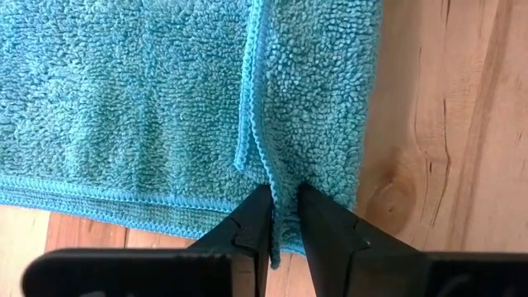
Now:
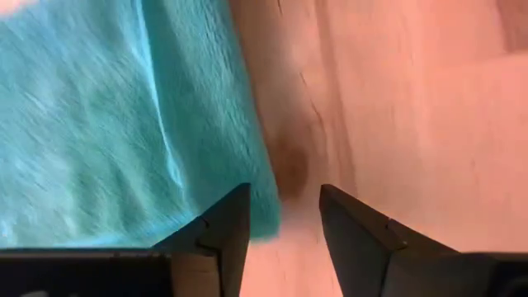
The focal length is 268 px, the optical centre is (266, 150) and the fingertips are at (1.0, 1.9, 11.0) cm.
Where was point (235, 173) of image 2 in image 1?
[318, 181]
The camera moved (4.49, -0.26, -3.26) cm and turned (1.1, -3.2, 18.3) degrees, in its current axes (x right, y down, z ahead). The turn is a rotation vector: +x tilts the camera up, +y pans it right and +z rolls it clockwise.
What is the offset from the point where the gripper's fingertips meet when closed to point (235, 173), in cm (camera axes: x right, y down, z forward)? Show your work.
Match in image 1: (318, 181)
Lens distortion: small
Without the rotation = (318, 181) rotated by (-1.1, 3.2, -18.3) degrees = (342, 166)
Parallax in x = 342 - 235 = 107 px
Pixels from centre = 342 - 266 = 76 px
Depth = (focal length × move right - pixels from centre × move ahead) / parallax = (268 × 4.49 - 76 × (-3.26)) / 107 = (1203.32 - (-247.76)) / 107 = 1451.08 / 107 = 13.6 cm
Right of the camera = (x - centre x) × depth / focal length = (235 - 266) × 13.6 / 268 = -1.6 cm
Down from the camera = (y - centre y) × depth / focal length = (173 - 150) × 13.6 / 268 = 1.2 cm
From the fingertips = (right, down, depth) - fingertips = (-1.6, 1.2, 13.6) - (1.0, 1.9, 11.0) = (-2.6, -0.7, 2.6) cm
Between the fingers? no
